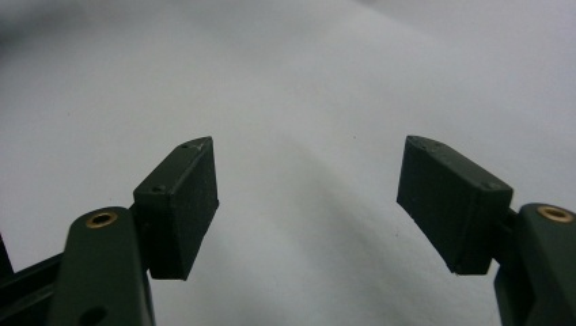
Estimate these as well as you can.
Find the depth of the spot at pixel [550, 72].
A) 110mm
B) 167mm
B
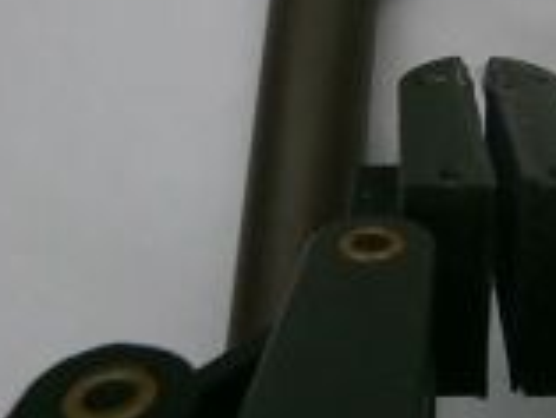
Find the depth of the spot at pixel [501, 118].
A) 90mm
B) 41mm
A
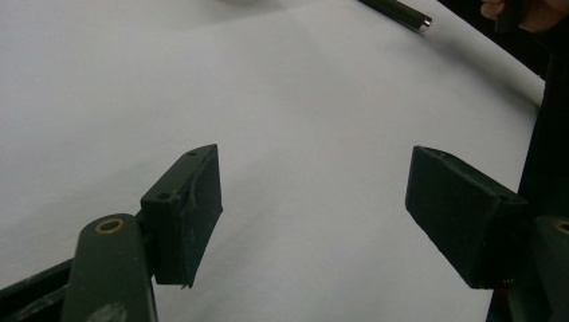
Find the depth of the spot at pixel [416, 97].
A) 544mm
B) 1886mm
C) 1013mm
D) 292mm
D
